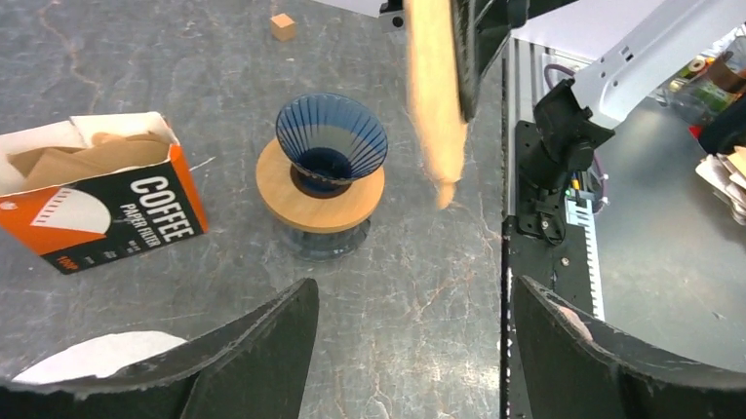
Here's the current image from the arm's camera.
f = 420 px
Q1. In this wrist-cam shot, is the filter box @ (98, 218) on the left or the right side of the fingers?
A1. left

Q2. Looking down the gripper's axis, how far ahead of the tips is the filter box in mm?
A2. 164 millimetres

